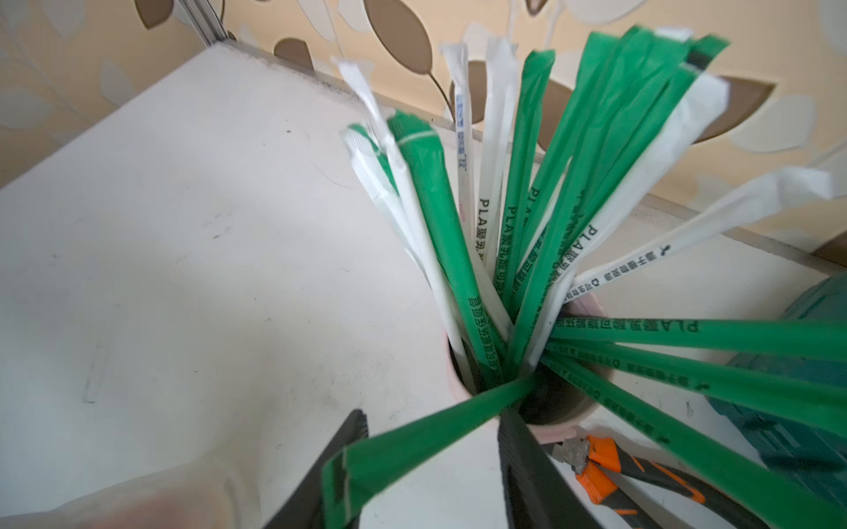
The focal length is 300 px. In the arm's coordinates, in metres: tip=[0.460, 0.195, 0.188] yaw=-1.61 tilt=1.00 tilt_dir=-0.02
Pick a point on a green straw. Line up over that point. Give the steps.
Green straw: at (348, 486)
Going straight down, the gripper lands at: (431, 428)
Error right in the picture ≈ -0.017 m
Error up in the picture ≈ -0.012 m
Picture right, in the arm's axes = (cos(yaw), sin(yaw)) = (cos(-1.61), sin(-1.61)) = (-0.039, -0.999)
Picture up, in the arm's axes = (-sin(yaw), cos(yaw)) = (0.999, -0.039)
Move = error right * picture right + error up * picture up = -0.017 * (-0.039, -0.999) + (-0.012) * (0.999, -0.039) = (-0.011, 0.017) m
New position = tip + move = (0.460, 0.195) + (-0.011, 0.017) = (0.449, 0.212) m
Distance to move = sqrt((-0.011)^2 + 0.017^2) = 0.02025 m
Already lined up (within 0.02 m)? 0.02025 >= 0.02, so no
